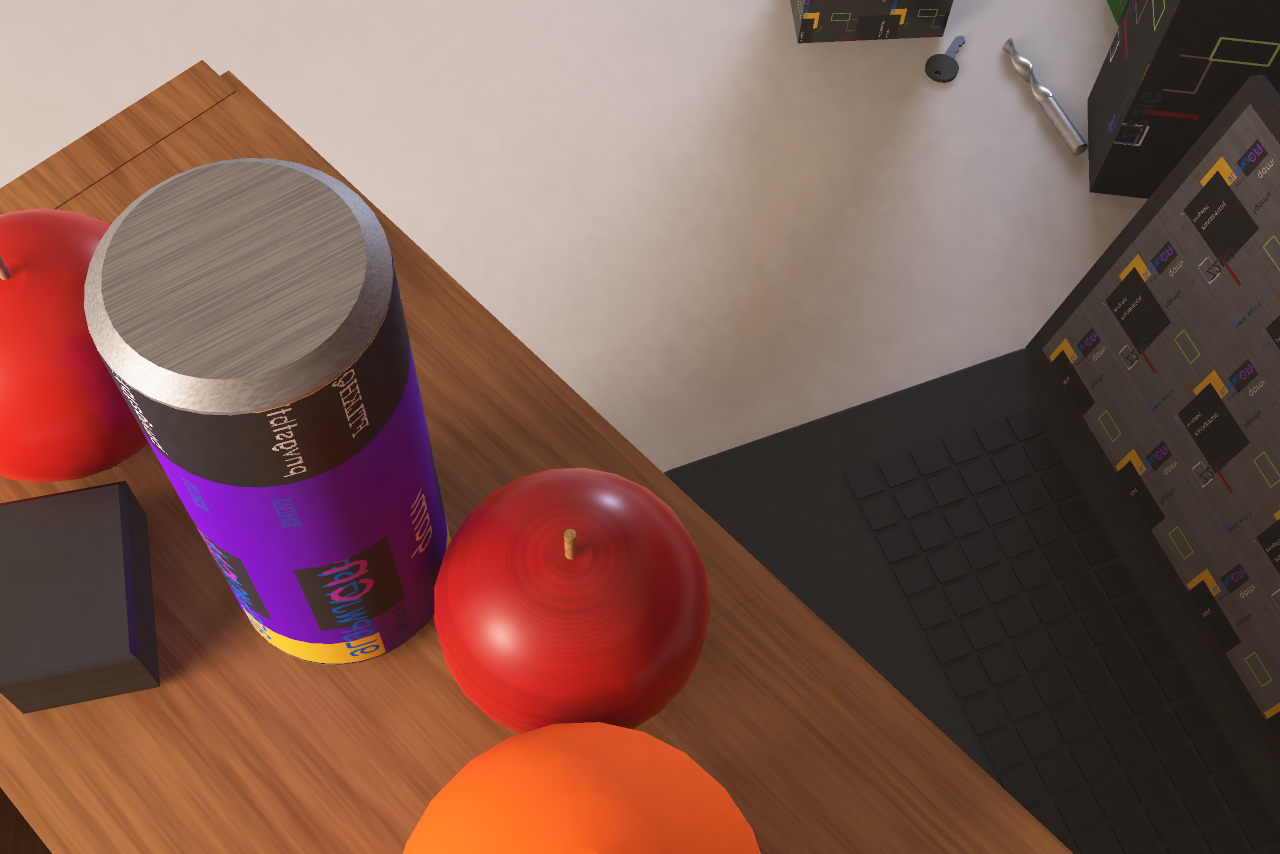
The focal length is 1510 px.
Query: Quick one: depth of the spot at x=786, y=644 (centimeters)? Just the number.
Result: 37.0
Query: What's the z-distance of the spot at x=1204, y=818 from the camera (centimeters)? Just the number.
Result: 70.1
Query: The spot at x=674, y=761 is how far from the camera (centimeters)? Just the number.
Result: 29.7
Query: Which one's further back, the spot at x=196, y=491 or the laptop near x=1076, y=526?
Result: laptop near x=1076, y=526
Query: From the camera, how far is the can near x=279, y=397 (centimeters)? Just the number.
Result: 25.0
